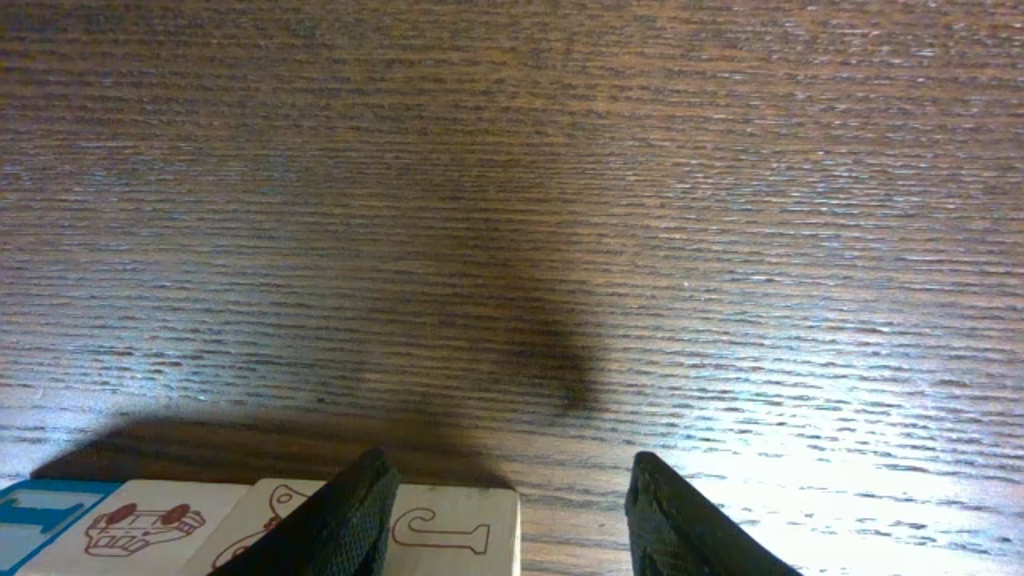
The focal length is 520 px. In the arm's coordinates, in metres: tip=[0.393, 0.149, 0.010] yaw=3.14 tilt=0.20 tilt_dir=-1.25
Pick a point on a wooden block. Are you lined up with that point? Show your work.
Wooden block: pixel (148, 527)
Going straight down, the gripper lands at: (512, 426)
Gap right in the image: about -0.074 m
Gap up in the image: about -0.017 m
Image right, in the arm's axes = (cos(yaw), sin(yaw)) = (cos(3.14), sin(3.14)) = (-1.000, 0.002)
Image up, in the arm's axes = (-sin(yaw), cos(yaw)) = (-0.002, -1.000)
Move = gap right * image right + gap up * image up = -0.074 * (-1.000, 0.002) + (-0.017) * (-0.002, -1.000) = (0.074, 0.017) m
Goal = tip + move = (0.393, 0.149) + (0.074, 0.017) = (0.467, 0.166) m
Distance to move = sqrt(0.074^2 + 0.017^2) = 0.076 m
Lined up (within 0.02 m)? 0.076 >= 0.02, so no
